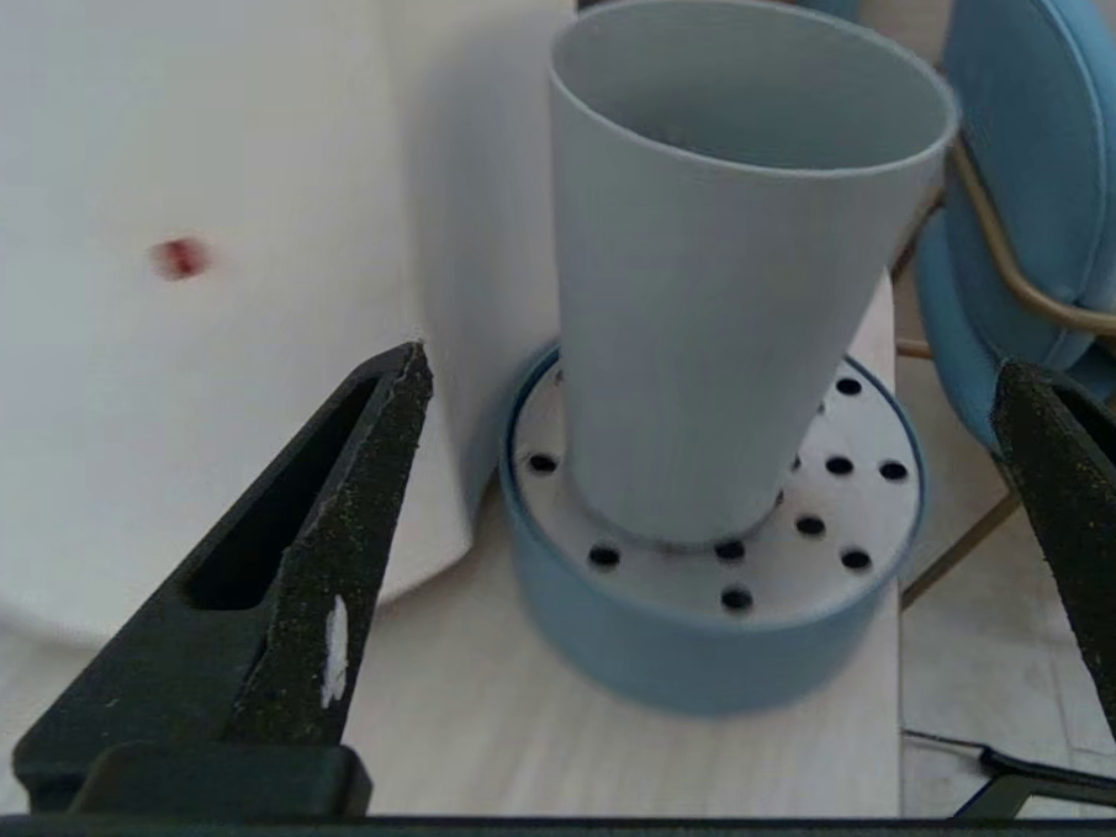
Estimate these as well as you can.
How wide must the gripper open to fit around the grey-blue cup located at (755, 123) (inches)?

2.5 inches

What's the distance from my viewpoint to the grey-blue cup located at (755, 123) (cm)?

19.0 centimeters

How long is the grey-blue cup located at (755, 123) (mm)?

124 millimeters

